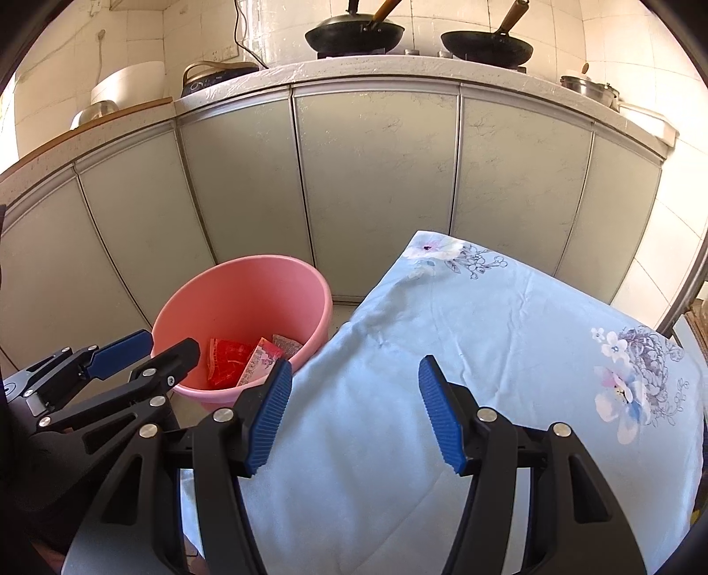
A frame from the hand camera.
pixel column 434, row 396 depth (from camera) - 0.096 m.
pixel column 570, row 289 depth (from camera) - 0.274 m.
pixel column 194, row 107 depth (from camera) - 0.524 m.
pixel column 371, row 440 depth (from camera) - 0.184 m.
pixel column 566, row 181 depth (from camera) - 0.527 m.
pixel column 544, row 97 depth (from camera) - 0.396 m.
